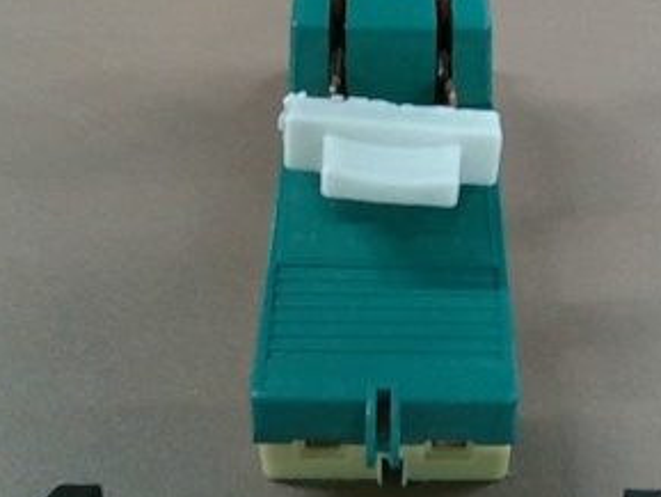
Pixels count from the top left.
Question: Which is more close to camera, the surface at <156, 106> or the switch seen at <383, 262>? Answer in JSON.
Answer: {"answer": "switch seen at <383, 262>"}

Question: Which is more close to camera, the surface at <410, 129> or the surface at <37, 92>? Answer in JSON.
Answer: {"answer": "surface at <410, 129>"}

Question: Which is more close to camera, the surface at <424, 33> or the white lever seen at <387, 140>? Answer in JSON.
Answer: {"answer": "white lever seen at <387, 140>"}

Question: Which is more close to camera, the surface at <117, 83> or the surface at <190, 372>? Answer in JSON.
Answer: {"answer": "surface at <190, 372>"}

Question: How far does the camera sit from the surface at <76, 202> in mm? Answer in JSON.
Answer: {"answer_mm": 213}

